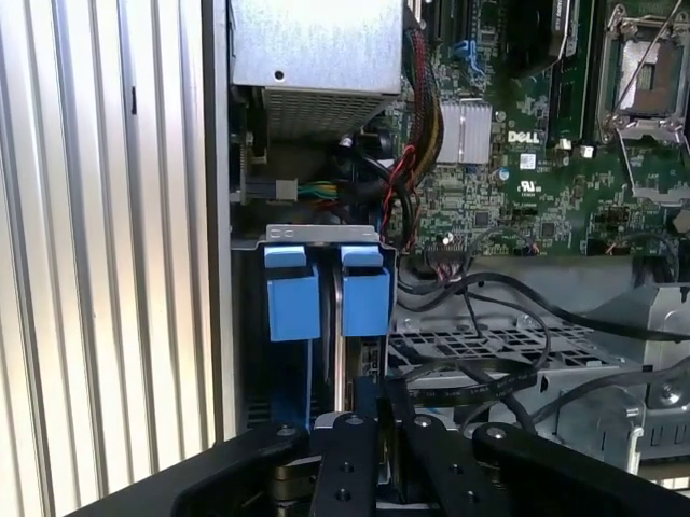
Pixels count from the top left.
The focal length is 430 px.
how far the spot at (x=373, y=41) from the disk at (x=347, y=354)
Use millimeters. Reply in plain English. Measured point to point, the spot at (x=373, y=41) and the disk at (x=347, y=354) are 126 mm apart.
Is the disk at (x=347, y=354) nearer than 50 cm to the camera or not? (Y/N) Y.
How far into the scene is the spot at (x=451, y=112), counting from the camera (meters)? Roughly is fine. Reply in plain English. Along the camera's viewing axis, the spot at (x=451, y=112) is 0.30 m out.
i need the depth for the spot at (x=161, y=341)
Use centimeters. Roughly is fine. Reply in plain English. Looking through the camera, the spot at (x=161, y=341) is about 32 cm away.
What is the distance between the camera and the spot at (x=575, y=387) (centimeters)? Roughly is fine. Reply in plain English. Along the camera's viewing axis, the spot at (x=575, y=387) is 27 cm out.
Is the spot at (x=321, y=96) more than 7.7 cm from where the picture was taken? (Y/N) Y.
